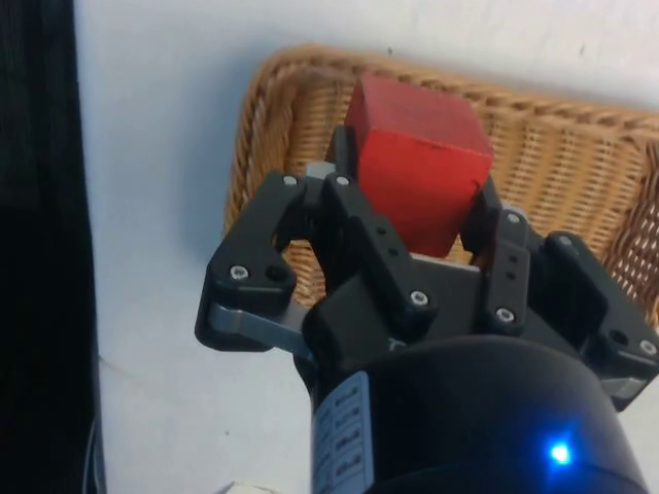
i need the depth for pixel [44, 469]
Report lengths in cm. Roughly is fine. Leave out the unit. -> 120
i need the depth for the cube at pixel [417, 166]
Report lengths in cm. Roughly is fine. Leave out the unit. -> 20
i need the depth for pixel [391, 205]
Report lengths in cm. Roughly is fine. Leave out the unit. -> 21
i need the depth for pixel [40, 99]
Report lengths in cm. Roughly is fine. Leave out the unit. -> 117
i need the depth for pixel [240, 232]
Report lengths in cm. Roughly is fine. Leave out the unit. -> 16
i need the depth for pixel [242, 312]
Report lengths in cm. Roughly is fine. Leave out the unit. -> 15
